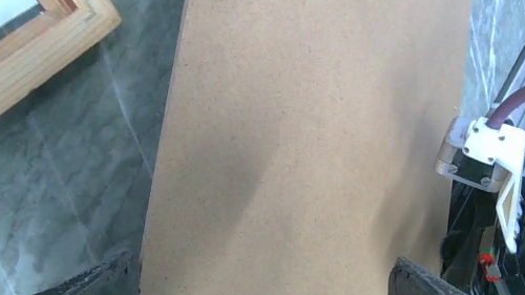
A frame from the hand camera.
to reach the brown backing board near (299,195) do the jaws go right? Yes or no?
Yes
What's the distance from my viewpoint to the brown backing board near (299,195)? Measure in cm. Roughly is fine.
24 centimetres
